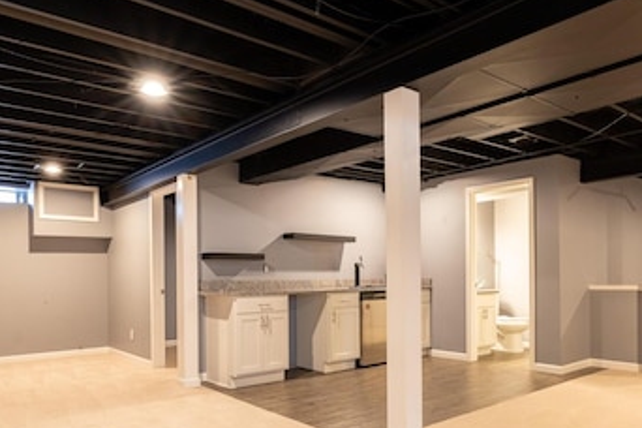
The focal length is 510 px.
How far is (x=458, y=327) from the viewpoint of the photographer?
6.61 m

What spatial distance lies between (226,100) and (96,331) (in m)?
5.33

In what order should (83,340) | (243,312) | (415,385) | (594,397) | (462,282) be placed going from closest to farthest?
1. (415,385)
2. (594,397)
3. (243,312)
4. (462,282)
5. (83,340)

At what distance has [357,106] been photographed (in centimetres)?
344

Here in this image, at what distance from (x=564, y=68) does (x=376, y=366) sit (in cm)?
438

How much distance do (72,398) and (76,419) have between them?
86 centimetres

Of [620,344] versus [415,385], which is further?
[620,344]

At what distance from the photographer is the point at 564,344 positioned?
5.55 meters

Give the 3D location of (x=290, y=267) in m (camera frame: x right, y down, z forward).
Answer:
(-0.37, 0.72, 6.67)

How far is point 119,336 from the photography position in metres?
7.82

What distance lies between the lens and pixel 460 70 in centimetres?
286

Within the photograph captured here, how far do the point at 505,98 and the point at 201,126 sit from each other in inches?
110

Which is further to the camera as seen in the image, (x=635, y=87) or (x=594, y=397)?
(x=594, y=397)

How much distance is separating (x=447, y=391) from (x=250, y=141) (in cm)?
294

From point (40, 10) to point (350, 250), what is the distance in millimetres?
4948

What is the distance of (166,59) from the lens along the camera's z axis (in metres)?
3.59

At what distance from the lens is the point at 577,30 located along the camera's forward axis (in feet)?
7.85

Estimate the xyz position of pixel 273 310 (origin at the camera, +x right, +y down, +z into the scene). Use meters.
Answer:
(-0.50, 1.08, 5.61)

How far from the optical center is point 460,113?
12.9 feet

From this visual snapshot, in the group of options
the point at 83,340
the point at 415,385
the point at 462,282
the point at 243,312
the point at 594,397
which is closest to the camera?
the point at 415,385

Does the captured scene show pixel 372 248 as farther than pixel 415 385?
Yes

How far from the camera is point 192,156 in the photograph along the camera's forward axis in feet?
18.2

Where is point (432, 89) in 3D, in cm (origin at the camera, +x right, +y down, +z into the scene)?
(68, -73, 314)
